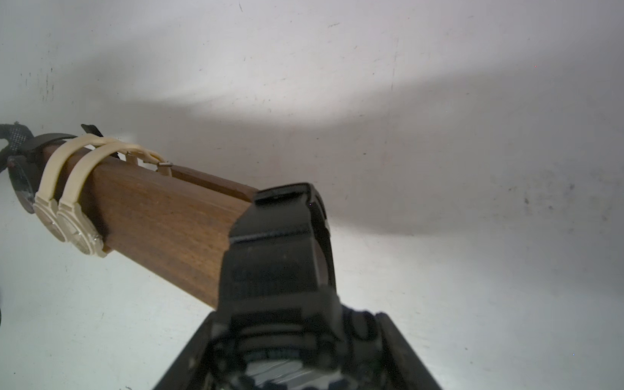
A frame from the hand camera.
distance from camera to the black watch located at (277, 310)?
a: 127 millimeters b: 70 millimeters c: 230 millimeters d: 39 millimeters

b

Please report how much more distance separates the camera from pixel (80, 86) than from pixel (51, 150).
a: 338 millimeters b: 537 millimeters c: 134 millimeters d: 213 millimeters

c

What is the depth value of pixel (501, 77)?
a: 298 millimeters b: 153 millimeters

b

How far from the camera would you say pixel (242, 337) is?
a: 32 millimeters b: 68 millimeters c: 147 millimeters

b

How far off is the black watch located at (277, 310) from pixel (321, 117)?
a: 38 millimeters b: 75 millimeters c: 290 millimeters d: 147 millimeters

d

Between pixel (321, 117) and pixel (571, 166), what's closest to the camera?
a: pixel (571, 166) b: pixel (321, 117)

a

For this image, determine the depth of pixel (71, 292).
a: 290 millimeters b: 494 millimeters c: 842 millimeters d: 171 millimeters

a

